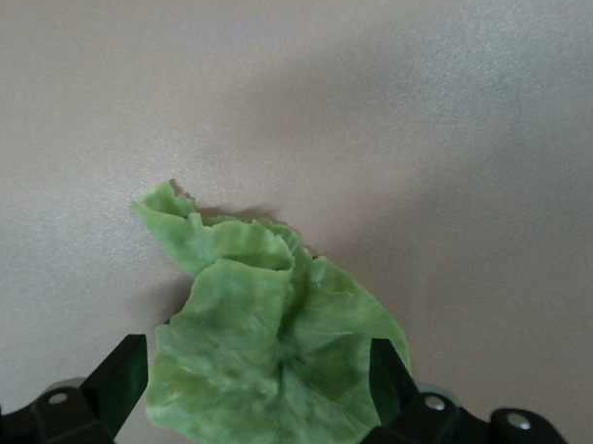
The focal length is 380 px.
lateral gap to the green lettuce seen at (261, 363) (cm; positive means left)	-0.2
